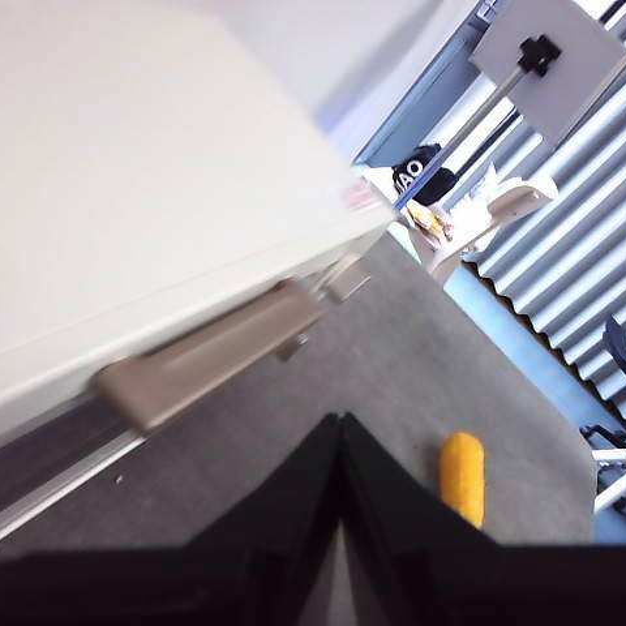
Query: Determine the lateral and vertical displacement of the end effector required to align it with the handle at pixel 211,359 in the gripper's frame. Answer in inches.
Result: left by 2.0, down by 1.1
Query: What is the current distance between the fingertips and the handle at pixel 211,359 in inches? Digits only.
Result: 4.8
